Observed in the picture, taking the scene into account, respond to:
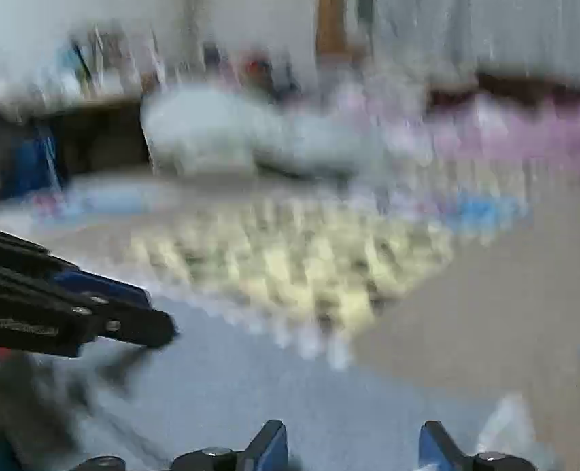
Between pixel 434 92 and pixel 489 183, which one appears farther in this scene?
pixel 434 92

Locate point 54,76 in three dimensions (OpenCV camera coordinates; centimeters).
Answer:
(-79.8, -55.5, 151.7)

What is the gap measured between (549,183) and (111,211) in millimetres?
816

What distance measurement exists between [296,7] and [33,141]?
3.821 ft

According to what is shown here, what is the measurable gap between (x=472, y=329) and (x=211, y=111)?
0.740 metres

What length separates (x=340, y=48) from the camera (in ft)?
6.201

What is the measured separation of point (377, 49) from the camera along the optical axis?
170.4 centimetres

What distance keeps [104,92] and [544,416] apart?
4.611 ft

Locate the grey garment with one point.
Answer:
(290,398)

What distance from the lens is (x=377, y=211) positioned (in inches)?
25.46

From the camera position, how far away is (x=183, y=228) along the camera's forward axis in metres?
0.587

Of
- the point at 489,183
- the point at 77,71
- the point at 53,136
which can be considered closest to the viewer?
the point at 489,183

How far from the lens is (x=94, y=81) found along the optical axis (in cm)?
164.1

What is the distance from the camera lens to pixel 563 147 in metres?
1.061

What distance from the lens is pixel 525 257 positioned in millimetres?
456

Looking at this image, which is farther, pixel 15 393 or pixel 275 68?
pixel 275 68

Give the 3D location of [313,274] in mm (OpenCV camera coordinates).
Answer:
(19, 32, 412)

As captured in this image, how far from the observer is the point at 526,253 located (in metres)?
0.469
